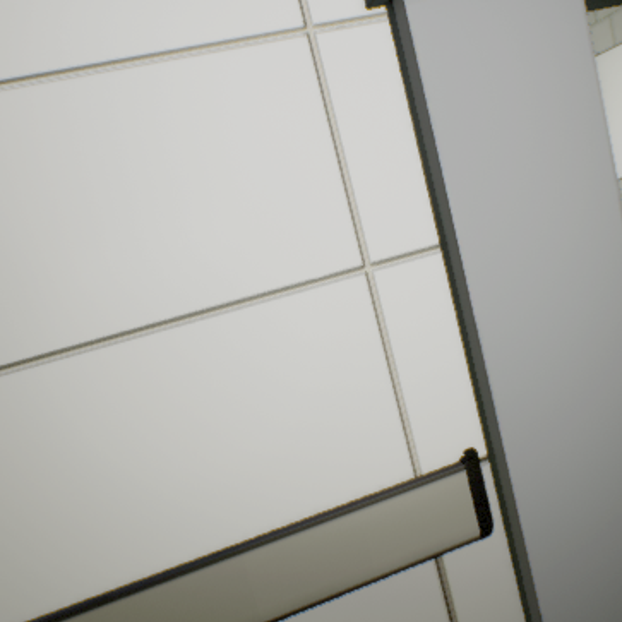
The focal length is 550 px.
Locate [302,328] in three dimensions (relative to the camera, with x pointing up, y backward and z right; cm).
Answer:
(-3, -115, -2)

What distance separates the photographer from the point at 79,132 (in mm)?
1017

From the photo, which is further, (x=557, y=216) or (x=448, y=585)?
(x=448, y=585)

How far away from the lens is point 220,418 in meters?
1.13

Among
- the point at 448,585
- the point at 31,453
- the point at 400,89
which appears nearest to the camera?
the point at 31,453

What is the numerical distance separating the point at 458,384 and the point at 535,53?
72 cm

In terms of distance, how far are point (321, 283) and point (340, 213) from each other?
0.15 m

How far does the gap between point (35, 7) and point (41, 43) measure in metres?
0.06

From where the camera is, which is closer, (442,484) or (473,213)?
(473,213)

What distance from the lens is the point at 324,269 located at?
1144 mm

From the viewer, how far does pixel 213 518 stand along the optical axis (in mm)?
1149

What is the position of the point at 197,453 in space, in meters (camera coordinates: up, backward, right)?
(-0.28, -1.13, -0.23)

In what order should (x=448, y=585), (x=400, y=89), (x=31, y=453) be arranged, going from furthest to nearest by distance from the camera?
1. (x=448, y=585)
2. (x=400, y=89)
3. (x=31, y=453)

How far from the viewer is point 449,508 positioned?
3.95ft

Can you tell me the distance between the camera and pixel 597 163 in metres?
1.16

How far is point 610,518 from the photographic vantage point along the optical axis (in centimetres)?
126

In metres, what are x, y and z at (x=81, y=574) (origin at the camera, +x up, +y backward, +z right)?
(-0.51, -1.10, -0.45)

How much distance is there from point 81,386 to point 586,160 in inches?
44.8

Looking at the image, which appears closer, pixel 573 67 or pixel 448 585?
pixel 573 67

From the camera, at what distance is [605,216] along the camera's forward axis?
3.87 feet

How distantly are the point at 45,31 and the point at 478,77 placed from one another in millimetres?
832

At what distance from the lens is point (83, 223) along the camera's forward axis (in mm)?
1035

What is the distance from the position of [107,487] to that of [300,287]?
0.55 m
